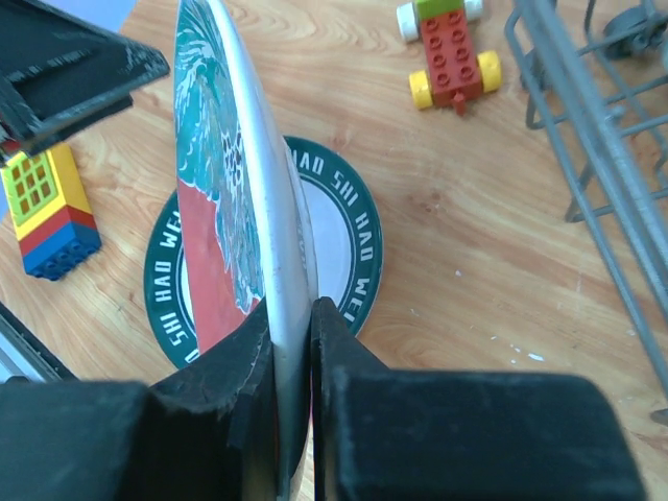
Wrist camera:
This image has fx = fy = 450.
**I need the actual distance from pixel (69,334) to pixel (305,141), not the on-screen one.
[A] 6.3 inches
[B] 11.1 inches
[C] 3.6 inches**
B

**From the camera's point of view, which is nearer: pixel (333,148) or pixel (622,365)?
[A] pixel (333,148)
[B] pixel (622,365)**
B

**Depth ordering question: pixel (575,212) in front of pixel (69,334) relative to the camera?
[A] No
[B] Yes**
B

**Looking at this photo, what's the depth of pixel (305,141)?
[A] 13.7 inches
[B] 7.6 inches**
A

**Find the depth of pixel (550,450).
[A] 0.3 inches
[B] 0.1 inches
[C] 0.6 inches
[D] 1.2 inches**
D

**distance pixel (575,212) and pixel (550,450)
[A] 11.8 inches
[B] 24.0 inches**
A

**Could you estimate how far pixel (331,268) is from the camera?
[A] 27.4 inches
[B] 123.8 inches
[C] 12.9 inches
[D] 58.2 inches**
C

